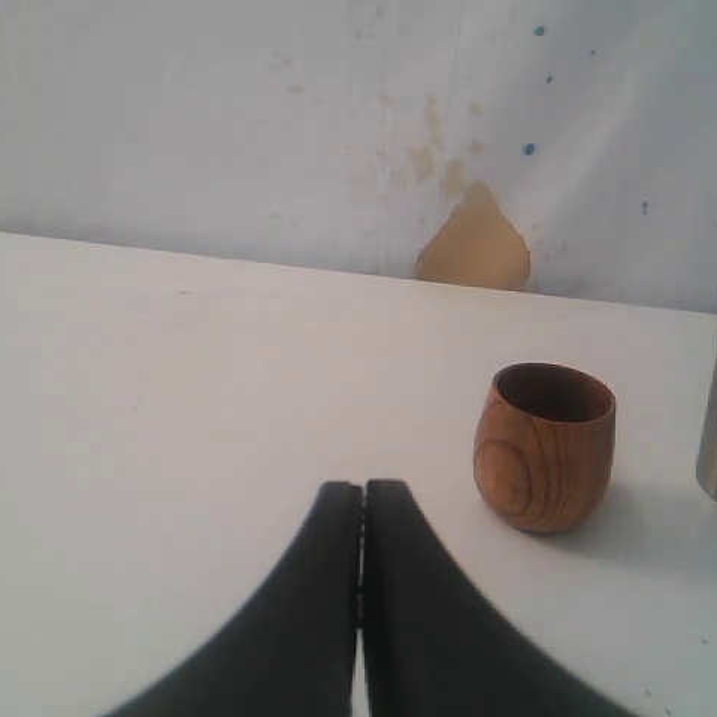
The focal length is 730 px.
Input: Across, is the wooden cup at (547, 424) bigger than 2.7 cm?
A. Yes B. No
Output: A.
Input: what depth is the wooden cup at (547, 424) at
A. 48.9 cm B. 30.4 cm C. 18.9 cm
Output: B.
